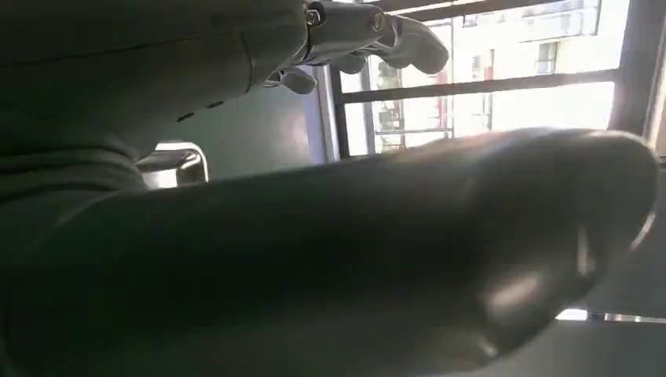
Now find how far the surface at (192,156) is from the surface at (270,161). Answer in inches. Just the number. 9.9
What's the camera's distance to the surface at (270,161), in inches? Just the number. 20.5
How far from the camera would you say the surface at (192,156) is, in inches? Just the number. 10.6
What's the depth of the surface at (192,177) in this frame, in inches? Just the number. 10.8
